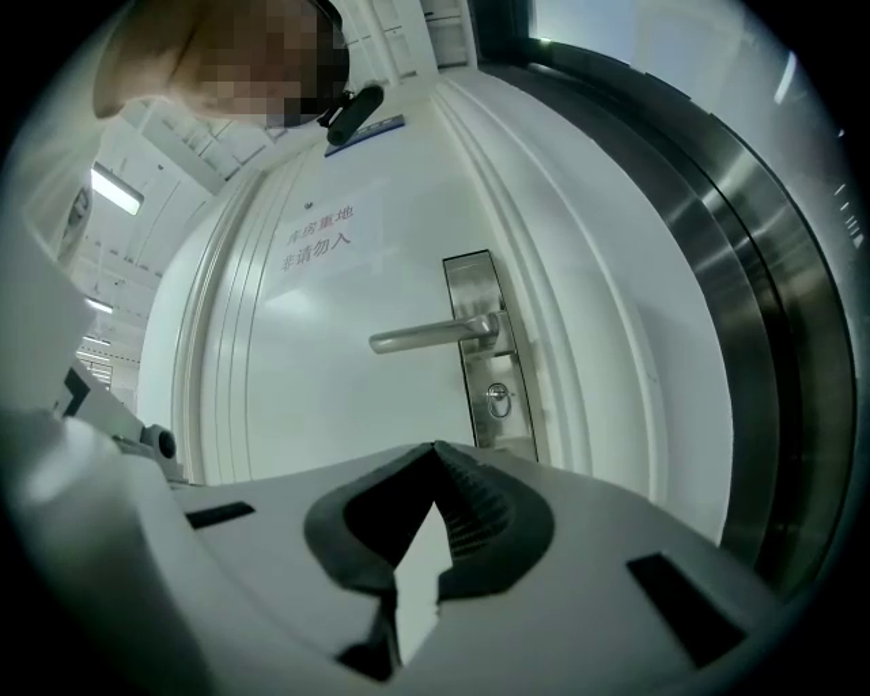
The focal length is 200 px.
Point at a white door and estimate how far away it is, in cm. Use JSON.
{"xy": [314, 366], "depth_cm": 29.8}
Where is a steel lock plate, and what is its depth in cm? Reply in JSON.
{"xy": [480, 294], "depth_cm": 26.0}
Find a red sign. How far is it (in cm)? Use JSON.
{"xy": [320, 233], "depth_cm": 37.4}
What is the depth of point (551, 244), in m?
0.219
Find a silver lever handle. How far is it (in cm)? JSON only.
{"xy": [432, 335], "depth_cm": 19.8}
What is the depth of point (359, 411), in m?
0.266
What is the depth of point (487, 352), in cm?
23.9
